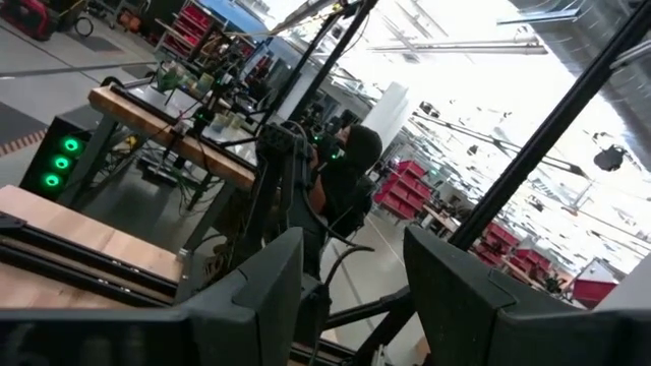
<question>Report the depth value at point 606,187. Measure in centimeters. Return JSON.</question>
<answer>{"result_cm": 396.6}</answer>
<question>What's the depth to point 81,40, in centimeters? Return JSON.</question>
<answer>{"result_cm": 465.9}</answer>
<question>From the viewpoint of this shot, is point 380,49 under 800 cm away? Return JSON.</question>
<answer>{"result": true}</answer>
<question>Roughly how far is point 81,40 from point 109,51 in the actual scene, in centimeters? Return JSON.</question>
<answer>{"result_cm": 34.3}</answer>
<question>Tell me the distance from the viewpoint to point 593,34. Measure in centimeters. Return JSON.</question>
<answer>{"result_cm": 229.7}</answer>
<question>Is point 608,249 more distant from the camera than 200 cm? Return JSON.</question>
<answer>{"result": true}</answer>
